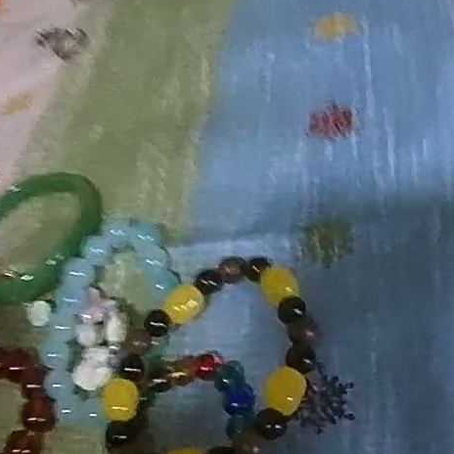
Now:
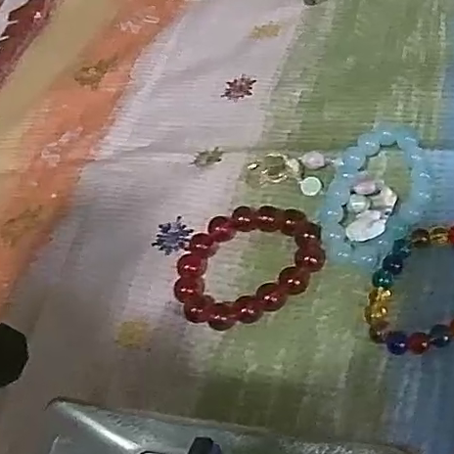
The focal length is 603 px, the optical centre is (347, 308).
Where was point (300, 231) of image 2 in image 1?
[26, 379]
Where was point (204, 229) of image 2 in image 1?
out of view
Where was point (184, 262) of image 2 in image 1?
out of view
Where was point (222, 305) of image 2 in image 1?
out of view
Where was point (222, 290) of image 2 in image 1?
out of view
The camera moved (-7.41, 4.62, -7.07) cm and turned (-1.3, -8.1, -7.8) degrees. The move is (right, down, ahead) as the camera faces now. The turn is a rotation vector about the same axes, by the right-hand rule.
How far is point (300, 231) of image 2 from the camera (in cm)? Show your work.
In image 1: (26, 379)
Lens distortion: too large to triangulate
Depth ≈ 30.0 cm
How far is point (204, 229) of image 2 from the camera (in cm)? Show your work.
In image 1: out of view, so can't triangulate
Depth ≈ 31.6 cm
